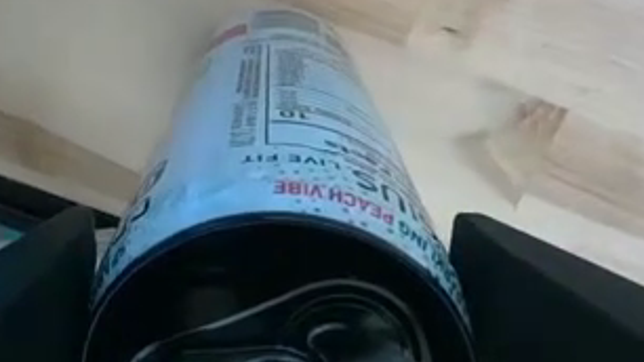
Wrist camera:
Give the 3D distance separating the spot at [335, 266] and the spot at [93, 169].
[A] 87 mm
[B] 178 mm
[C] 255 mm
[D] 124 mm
B
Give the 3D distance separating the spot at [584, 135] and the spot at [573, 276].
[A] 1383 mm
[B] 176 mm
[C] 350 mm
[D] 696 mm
B
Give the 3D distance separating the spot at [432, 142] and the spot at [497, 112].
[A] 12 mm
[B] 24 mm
B
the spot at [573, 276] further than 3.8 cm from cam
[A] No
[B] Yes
B
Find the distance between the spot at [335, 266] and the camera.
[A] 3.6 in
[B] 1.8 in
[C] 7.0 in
A
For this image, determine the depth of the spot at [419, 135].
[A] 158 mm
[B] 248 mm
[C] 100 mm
B
